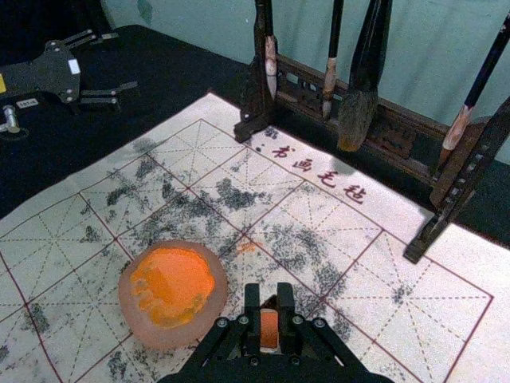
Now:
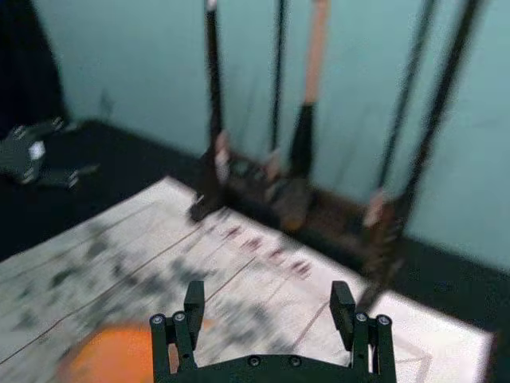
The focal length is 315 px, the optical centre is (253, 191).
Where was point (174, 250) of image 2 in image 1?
[221, 170]
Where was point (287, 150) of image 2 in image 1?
[347, 56]
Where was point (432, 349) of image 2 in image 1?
[499, 286]
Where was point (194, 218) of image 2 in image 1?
[241, 136]
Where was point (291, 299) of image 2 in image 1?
[343, 226]
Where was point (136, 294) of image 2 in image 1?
[186, 214]
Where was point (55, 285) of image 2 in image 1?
[111, 202]
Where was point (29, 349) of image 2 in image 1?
[95, 259]
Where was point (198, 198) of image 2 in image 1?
[244, 114]
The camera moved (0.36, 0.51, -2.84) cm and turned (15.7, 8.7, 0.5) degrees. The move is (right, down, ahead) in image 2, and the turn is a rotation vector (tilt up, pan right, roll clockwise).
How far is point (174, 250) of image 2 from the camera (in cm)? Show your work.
Same point in image 1: (221, 170)
Lens distortion: small
Without the rotation = (221, 170) rotated by (-15.7, -8.7, -0.5) degrees = (170, 259)
Parallax in y = 259 − 250 = 9 px, too small to triangulate
Depth by eye ≈ 40.1 cm
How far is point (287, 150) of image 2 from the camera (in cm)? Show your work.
Same point in image 1: (347, 56)
Lens distortion: small
Without the rotation = (347, 56) rotated by (-15.7, -8.7, -0.5) degrees = (291, 152)
Parallax in x = 291 − 287 = 4 px, too small to triangulate
Depth by eye ≈ 49.5 cm
